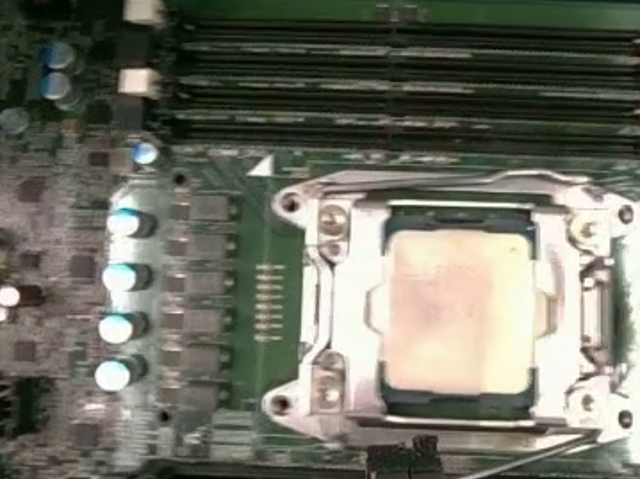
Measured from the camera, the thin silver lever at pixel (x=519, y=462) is 7.5 inches away.
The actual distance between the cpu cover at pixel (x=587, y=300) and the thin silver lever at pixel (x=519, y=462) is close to 1.9 inches.
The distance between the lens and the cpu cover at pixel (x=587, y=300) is 7.4 inches.
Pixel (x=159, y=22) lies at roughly 7.5 inches from the camera.
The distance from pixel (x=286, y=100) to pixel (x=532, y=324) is 3.6 inches.
